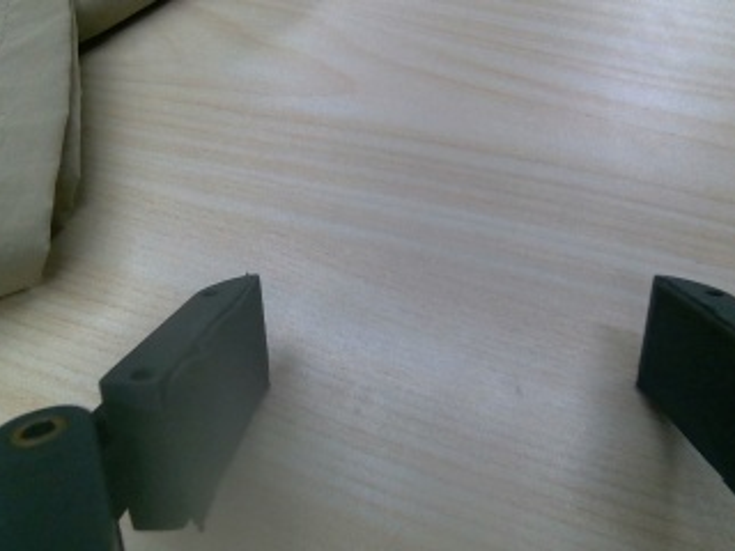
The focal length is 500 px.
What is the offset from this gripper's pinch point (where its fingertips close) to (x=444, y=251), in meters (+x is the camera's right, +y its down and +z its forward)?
(0.004, -0.013, 0.033)

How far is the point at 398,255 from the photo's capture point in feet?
0.477

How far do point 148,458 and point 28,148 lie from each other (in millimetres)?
131

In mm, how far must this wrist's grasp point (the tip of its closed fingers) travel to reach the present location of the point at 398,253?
38

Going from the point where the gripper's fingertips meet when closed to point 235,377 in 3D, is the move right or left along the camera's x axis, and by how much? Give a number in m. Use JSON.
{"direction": "left", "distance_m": 0.041}

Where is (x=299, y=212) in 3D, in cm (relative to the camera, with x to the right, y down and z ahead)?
(-2.0, -2.0, 15.6)

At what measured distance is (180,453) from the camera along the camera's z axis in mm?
72

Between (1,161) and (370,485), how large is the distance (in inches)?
5.61

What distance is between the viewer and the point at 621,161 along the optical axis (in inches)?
5.89

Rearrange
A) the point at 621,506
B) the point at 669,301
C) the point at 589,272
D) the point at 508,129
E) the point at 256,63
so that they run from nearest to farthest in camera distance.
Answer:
1. the point at 669,301
2. the point at 621,506
3. the point at 589,272
4. the point at 508,129
5. the point at 256,63

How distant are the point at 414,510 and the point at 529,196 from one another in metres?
0.094

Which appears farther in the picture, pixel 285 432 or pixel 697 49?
pixel 697 49

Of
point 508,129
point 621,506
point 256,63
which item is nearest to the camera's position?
point 621,506

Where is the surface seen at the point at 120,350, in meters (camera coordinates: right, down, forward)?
(-0.068, 0.021, 0.145)

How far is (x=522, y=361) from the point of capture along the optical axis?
0.128 meters

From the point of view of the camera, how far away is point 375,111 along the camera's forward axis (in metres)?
0.170

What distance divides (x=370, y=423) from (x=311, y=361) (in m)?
0.023

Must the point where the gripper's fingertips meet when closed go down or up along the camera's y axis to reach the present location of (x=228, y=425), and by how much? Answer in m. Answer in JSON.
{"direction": "down", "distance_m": 0.019}

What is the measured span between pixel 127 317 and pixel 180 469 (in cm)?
8.8

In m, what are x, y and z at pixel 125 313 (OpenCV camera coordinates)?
(-0.069, 0.011, 0.149)

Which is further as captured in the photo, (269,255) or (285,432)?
(269,255)

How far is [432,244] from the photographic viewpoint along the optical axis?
5.74 inches

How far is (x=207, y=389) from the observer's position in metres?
0.080

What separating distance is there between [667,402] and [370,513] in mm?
70

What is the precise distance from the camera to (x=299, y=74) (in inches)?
7.18

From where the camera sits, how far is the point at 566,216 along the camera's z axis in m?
0.144

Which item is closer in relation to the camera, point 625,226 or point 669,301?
point 669,301
